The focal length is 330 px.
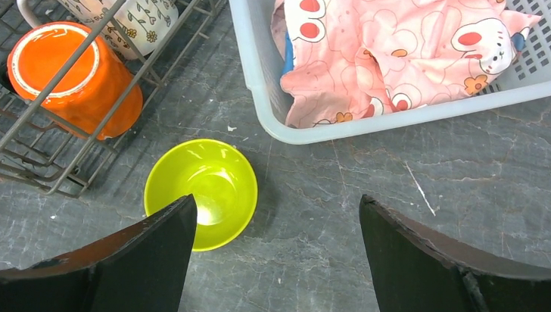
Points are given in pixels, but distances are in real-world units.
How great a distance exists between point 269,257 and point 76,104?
0.235 meters

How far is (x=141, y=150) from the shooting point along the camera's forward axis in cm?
39.7

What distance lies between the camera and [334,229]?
360 mm

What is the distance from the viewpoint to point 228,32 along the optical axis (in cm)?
44.1

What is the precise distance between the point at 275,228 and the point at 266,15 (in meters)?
0.243

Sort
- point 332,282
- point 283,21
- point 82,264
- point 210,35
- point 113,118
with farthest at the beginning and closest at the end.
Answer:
point 210,35, point 283,21, point 332,282, point 113,118, point 82,264

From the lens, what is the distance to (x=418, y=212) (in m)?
0.362

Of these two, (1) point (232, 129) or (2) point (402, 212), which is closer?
(2) point (402, 212)

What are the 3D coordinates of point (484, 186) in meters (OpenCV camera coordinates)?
(0.239, 0.035, 0.368)

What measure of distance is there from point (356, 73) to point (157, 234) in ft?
1.031

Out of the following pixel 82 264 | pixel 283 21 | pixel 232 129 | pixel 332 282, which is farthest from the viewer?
pixel 232 129

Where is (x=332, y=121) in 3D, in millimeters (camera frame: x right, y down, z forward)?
(65, -39, 371)

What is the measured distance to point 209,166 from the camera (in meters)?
0.370

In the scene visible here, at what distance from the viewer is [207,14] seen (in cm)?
40.7

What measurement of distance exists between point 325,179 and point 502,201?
0.202m

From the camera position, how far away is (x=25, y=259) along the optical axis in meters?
0.364

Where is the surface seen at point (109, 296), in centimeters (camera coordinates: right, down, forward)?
(-3.8, 3.2, 7.3)

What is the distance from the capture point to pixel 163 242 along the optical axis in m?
0.107

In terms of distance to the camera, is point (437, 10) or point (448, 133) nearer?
point (437, 10)

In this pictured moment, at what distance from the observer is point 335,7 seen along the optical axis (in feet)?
1.142

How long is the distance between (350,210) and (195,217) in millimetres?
252

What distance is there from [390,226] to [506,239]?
334 mm

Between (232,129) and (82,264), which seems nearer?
(82,264)
